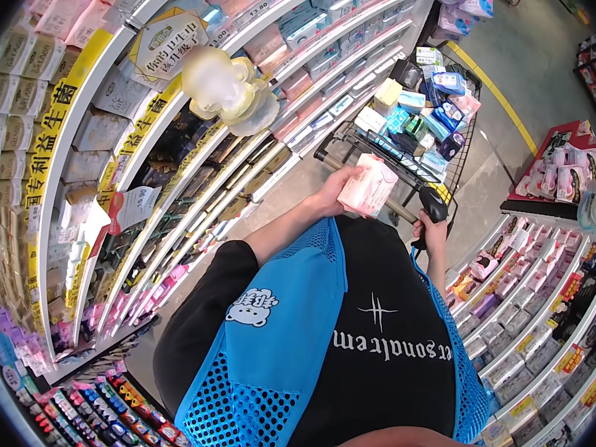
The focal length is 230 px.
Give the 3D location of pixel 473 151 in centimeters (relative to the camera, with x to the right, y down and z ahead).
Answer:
(136.9, -55.9, 134.9)

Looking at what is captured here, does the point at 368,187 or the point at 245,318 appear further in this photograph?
the point at 368,187

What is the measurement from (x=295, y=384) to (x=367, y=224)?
0.359 meters

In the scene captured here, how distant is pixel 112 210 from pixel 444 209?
2.832 ft

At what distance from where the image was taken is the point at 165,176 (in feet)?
1.921

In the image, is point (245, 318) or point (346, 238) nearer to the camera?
point (245, 318)

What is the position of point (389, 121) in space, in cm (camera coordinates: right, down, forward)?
(33.5, -37.1, 73.5)

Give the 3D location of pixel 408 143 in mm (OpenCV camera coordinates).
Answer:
(362, -264, 664)

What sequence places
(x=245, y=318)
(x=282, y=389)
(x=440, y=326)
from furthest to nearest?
(x=440, y=326) > (x=245, y=318) > (x=282, y=389)

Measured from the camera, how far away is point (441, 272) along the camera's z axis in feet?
1.536

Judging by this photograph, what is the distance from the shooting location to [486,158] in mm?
1250

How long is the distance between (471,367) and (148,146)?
0.724m

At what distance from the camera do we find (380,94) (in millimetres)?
627

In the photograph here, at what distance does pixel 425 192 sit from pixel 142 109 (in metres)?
0.696

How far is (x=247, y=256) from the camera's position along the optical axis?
1.241 feet

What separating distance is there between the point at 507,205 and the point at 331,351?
187.5 cm

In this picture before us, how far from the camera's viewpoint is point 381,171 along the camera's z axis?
1.278 feet

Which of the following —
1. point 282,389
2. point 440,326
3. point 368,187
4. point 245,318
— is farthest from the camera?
point 368,187

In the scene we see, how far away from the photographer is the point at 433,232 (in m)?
0.496

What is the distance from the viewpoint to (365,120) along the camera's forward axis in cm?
64.8

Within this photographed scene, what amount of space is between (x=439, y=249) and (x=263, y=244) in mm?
413

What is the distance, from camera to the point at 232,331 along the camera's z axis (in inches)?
7.29
